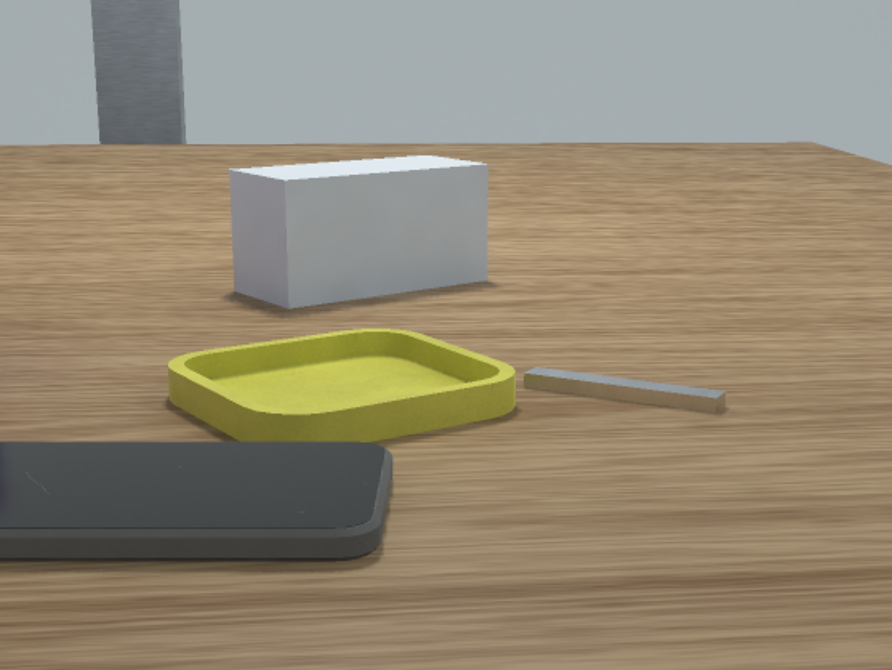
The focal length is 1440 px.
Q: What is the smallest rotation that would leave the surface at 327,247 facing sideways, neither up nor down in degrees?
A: Approx. 0°.
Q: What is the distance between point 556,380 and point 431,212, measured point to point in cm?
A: Approx. 18.6 centimetres.
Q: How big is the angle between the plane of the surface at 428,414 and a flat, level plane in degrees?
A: Approx. 90°.
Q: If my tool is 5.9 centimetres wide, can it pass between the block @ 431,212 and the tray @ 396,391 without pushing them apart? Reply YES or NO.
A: YES.
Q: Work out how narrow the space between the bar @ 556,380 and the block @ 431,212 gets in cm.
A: Approx. 15.4 centimetres.
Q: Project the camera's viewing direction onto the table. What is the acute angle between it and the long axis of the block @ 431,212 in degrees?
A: Approx. 53°.
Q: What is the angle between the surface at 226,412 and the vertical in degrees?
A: Approx. 0°.
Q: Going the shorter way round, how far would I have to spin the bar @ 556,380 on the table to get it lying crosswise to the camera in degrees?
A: Approx. 29°.
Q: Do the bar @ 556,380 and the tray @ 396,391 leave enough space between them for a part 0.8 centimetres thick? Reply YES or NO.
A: YES.
